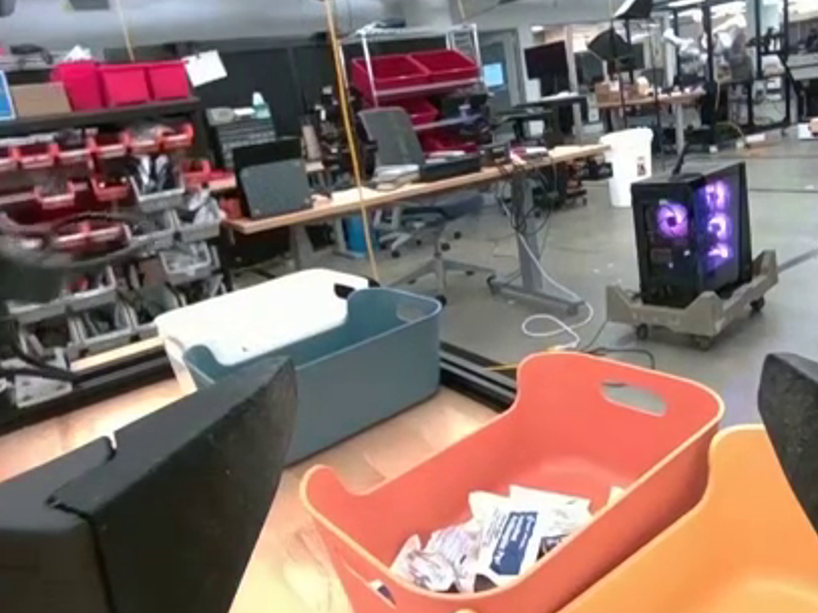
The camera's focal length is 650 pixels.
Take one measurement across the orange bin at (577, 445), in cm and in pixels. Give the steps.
True size ≈ 21.5 cm
Opposite edges: (344, 587), (716, 396)
Apparent size = √((716 - 344)² + (587 - 396)²) = 418 px
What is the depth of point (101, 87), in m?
1.827
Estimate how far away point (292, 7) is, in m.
4.787
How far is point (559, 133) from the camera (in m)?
4.447
